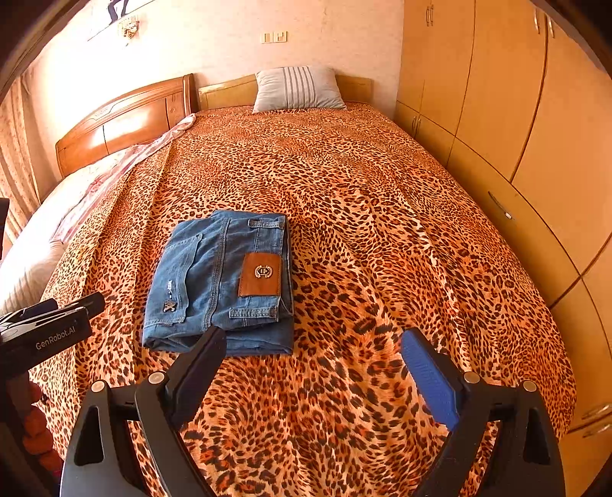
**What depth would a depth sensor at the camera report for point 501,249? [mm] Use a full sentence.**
From the look of it, point 501,249 is 415 millimeters from the camera.

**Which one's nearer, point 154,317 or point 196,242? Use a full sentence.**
Measured from the camera, the closer of point 154,317 and point 196,242 is point 154,317.

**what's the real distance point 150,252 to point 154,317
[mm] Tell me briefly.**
Point 150,252 and point 154,317 sit about 195 millimeters from each other.

